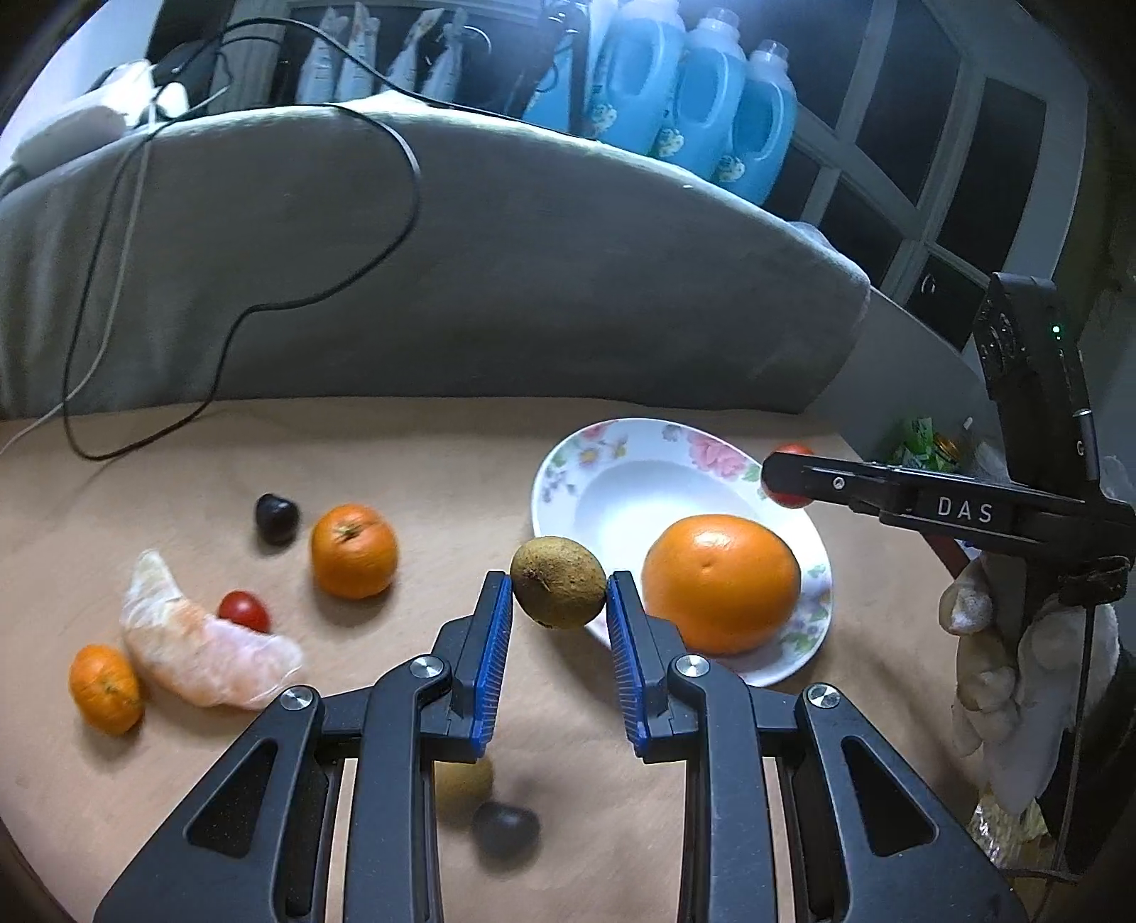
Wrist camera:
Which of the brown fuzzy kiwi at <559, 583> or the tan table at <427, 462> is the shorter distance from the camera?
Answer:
the brown fuzzy kiwi
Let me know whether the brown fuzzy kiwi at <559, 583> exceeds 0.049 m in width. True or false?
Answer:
false
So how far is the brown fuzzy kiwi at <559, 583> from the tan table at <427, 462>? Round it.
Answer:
16 cm
